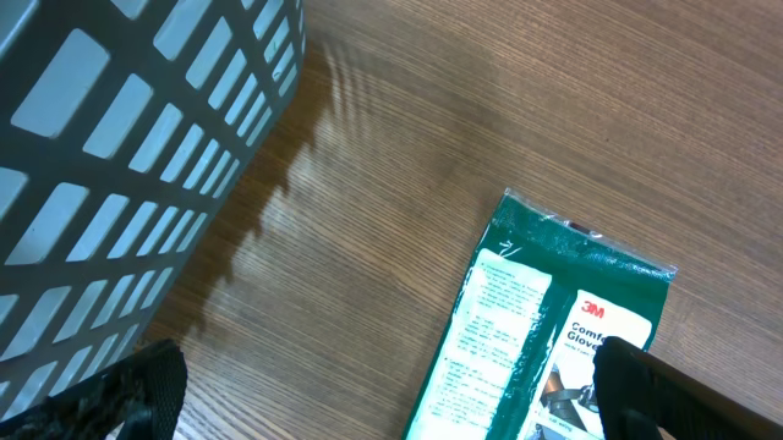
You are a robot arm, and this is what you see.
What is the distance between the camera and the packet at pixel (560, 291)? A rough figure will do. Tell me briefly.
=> Somewhere near 27 cm.
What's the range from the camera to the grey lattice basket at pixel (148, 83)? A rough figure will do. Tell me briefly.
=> 12 cm, roughly.
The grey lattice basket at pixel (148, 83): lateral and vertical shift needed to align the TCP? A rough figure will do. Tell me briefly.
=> The move is 7 cm left and 6 cm up.
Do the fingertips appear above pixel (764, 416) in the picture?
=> Yes.
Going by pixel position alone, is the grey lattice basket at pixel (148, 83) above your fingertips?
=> Yes.
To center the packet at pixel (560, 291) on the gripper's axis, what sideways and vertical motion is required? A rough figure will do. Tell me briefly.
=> Shift 11 cm right and 9 cm down.
